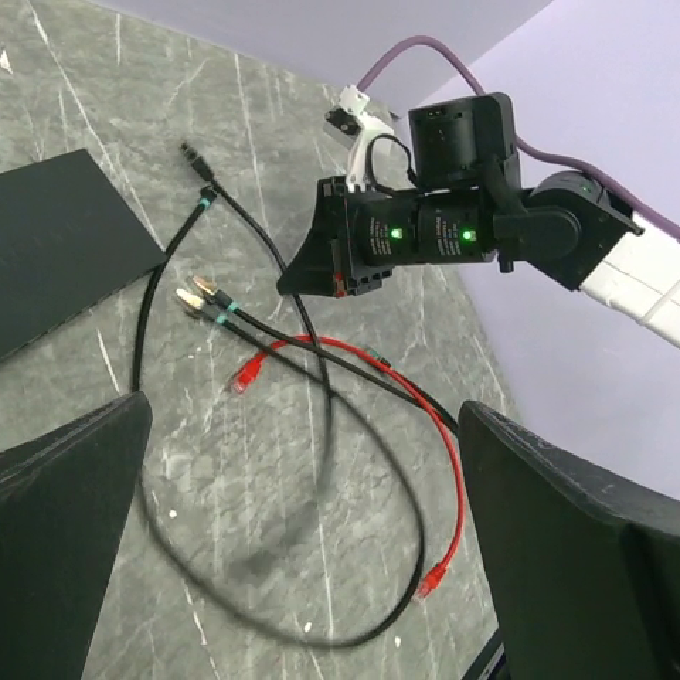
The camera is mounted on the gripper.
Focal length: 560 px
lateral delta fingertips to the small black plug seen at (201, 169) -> Just about 0.113 metres to the left.
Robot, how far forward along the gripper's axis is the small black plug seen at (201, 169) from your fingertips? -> About 0.375 metres along the axis.
